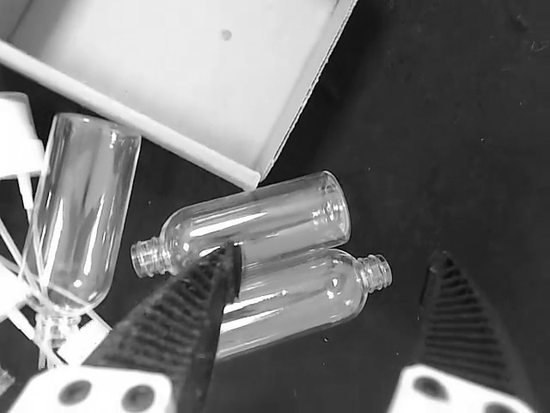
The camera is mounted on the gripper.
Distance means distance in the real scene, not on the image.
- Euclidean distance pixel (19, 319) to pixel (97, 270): 55 mm.
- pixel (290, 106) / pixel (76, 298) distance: 146 mm.
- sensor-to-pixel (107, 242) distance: 194 mm.
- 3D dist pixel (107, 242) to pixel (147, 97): 84 mm.
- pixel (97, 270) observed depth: 193 mm.
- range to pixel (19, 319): 204 mm.
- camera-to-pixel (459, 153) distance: 249 mm.
